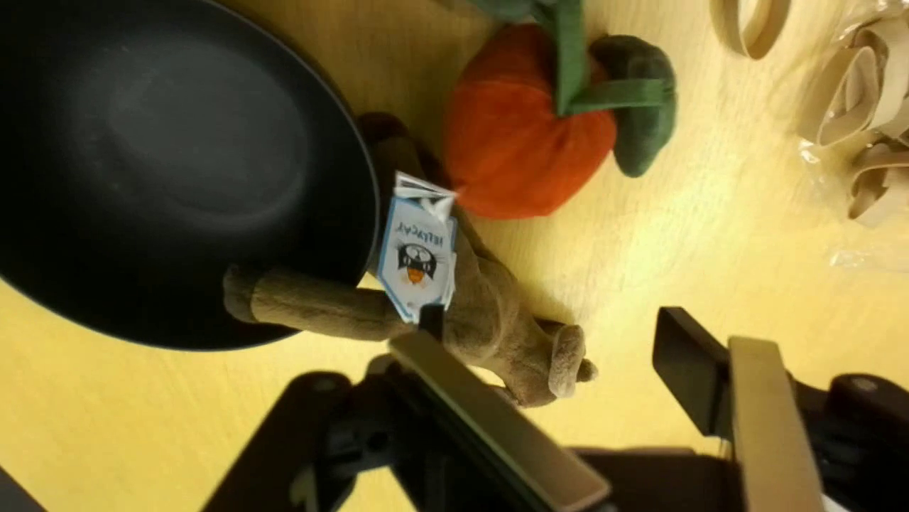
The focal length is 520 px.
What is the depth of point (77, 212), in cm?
25.6
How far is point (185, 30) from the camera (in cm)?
22.7
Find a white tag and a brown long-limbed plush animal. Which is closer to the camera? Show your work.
White tag: pixel (417, 257), depth ≈ 22.8 cm
Brown long-limbed plush animal: pixel (528, 349), depth ≈ 30.2 cm
Depths: 22.8 < 30.2
Closer: white tag
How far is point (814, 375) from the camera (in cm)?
44.5
